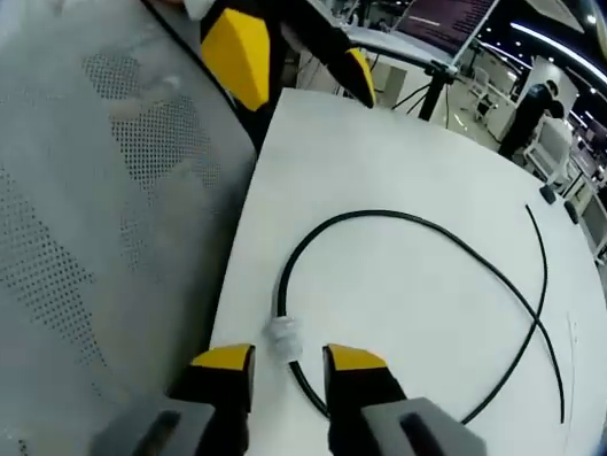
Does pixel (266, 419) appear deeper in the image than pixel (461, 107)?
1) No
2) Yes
1

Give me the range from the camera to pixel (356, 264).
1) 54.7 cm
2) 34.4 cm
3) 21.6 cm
3

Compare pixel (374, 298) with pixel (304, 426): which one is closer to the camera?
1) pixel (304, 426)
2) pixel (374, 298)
1

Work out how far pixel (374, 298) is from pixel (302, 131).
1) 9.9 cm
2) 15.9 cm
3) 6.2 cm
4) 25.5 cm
4

